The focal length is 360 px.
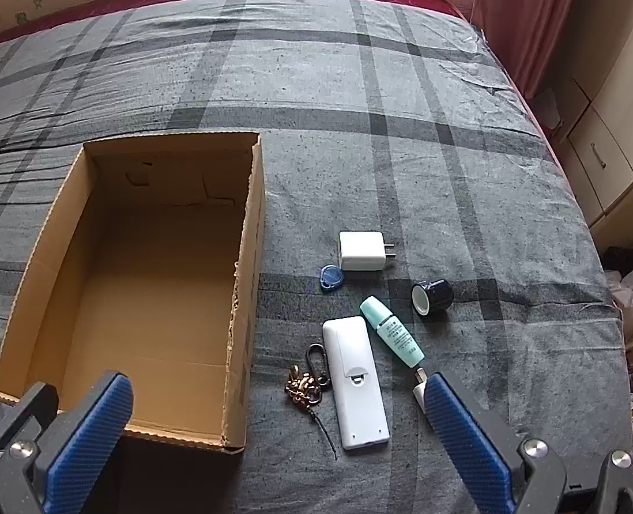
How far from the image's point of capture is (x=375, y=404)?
32.3cm

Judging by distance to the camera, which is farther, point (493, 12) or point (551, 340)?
point (493, 12)

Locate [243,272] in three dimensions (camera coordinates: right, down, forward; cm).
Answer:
(-5.9, 1.2, 28.6)

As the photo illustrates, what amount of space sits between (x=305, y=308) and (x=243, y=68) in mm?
482

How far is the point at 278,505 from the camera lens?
0.896 ft

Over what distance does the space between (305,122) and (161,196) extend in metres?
0.25

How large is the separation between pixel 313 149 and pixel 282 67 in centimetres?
23.6

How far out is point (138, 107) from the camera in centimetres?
53.4

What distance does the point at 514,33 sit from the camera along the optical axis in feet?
3.10

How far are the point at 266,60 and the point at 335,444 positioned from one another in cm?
65.4

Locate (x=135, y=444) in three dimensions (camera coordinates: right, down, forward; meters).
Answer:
(-0.177, 0.188, 0.285)

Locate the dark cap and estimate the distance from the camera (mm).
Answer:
(432, 297), 365 mm

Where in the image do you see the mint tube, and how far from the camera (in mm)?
(392, 332), 355 mm

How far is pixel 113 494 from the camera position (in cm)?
25.4

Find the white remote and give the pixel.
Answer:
[354, 380]

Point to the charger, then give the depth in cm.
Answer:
(362, 250), 39.9 cm

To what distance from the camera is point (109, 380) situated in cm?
9.5

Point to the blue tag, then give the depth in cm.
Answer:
[331,277], 39.9 cm

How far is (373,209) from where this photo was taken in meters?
0.46

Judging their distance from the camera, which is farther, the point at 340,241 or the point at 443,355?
the point at 340,241

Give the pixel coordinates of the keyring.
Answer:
(308, 383)

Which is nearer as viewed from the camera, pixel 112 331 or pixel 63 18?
pixel 112 331

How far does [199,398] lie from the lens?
12.61 inches
